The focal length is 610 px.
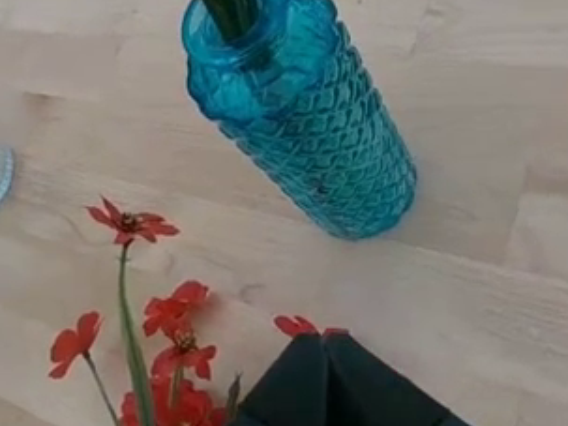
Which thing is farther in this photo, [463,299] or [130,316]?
[130,316]

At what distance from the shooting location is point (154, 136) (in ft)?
1.18

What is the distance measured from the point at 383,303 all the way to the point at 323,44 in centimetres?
12.9

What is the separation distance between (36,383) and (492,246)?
25.2 cm

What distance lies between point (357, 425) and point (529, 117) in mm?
231

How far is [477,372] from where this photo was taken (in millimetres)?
245

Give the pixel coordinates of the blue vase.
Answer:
[304, 106]

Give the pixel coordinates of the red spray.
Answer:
(156,359)

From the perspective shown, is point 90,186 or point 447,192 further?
point 90,186

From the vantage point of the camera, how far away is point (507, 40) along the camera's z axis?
0.29 m

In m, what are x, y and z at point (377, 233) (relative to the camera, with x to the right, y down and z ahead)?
(0.043, 0.010, 0.279)

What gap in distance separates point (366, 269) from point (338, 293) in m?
0.02

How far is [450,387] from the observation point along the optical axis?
0.809 feet

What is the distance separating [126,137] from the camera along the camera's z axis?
14.59 inches

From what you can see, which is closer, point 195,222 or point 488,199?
point 488,199

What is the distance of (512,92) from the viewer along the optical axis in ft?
0.92

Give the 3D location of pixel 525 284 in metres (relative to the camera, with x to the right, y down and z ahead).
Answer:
(0.099, 0.030, 0.250)

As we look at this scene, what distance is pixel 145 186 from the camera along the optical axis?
351 millimetres

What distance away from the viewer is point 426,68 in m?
0.30
